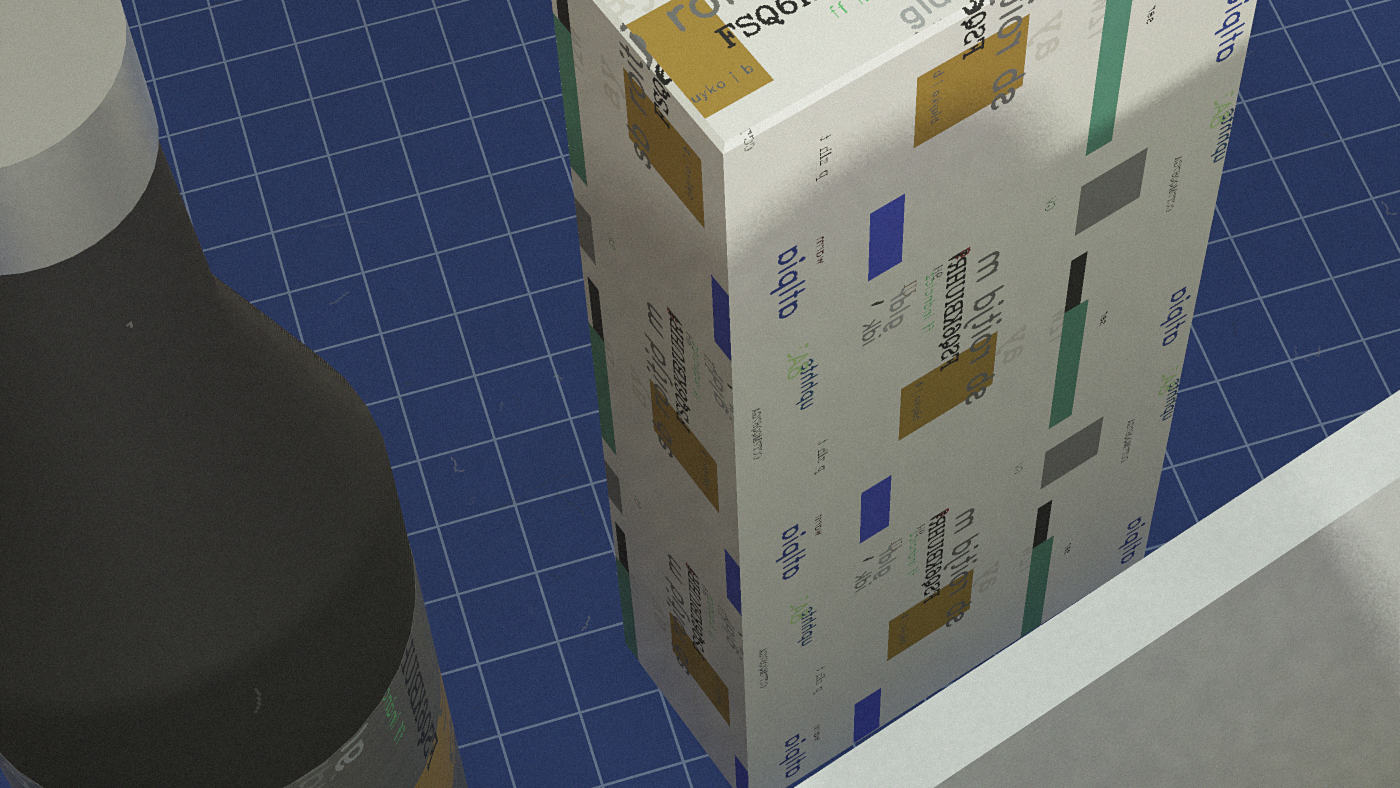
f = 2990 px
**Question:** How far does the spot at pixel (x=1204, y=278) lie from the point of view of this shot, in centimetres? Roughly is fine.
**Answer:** 55 cm

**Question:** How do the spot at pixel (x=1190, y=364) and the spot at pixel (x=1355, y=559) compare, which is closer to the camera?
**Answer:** The spot at pixel (x=1355, y=559)

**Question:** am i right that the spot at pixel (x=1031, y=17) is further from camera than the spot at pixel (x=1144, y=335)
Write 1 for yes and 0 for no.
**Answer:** 0

